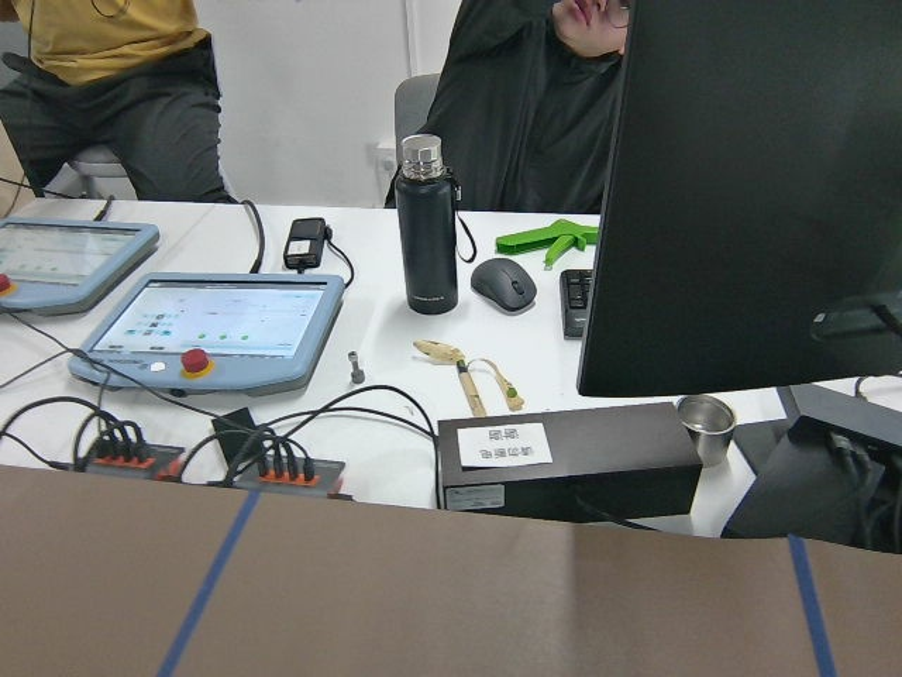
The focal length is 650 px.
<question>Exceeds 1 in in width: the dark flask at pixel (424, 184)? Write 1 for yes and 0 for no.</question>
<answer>1</answer>
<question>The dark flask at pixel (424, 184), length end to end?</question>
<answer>9.0 in</answer>
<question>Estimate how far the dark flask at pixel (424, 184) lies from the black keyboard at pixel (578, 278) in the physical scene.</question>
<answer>10.2 in</answer>
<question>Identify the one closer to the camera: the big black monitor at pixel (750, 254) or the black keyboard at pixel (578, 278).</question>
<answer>the big black monitor</answer>
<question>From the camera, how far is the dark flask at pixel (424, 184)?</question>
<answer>30.1 in</answer>
